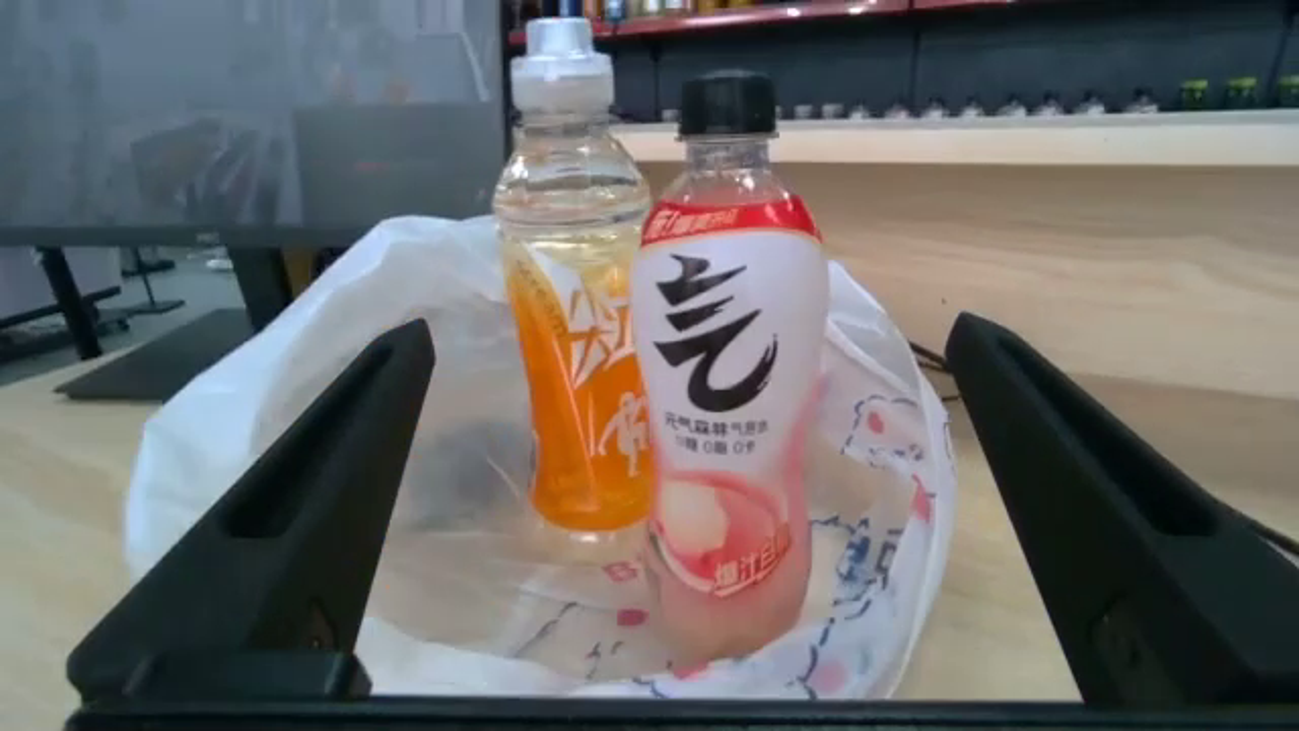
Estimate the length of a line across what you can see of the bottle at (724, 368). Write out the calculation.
Physical size ≈ 5.7 cm
Endpoints: (642, 368), (818, 368)
Apparent size = 818 − 642 = 176 px
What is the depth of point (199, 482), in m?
0.204
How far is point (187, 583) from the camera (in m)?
0.068
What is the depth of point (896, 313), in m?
0.514
